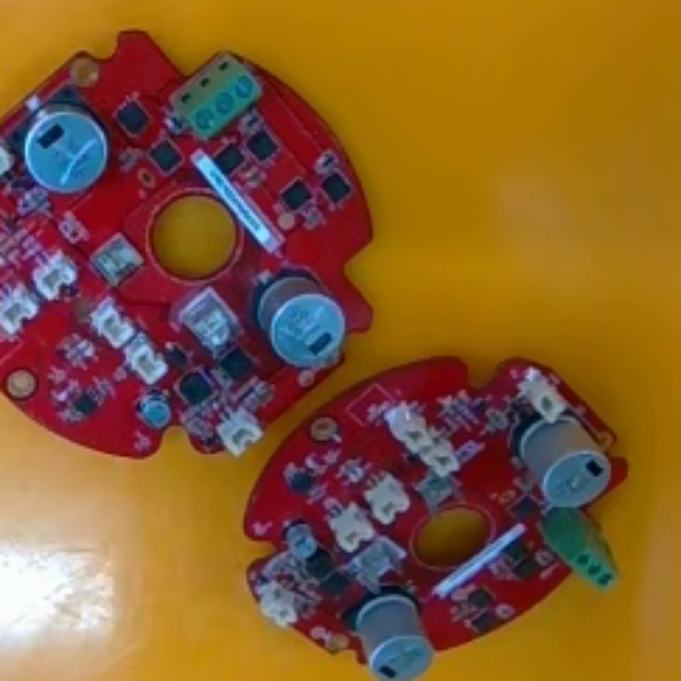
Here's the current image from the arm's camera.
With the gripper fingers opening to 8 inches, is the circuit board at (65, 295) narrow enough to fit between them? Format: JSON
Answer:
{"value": true}
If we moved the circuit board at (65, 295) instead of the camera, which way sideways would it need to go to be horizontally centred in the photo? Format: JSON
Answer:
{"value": "right"}
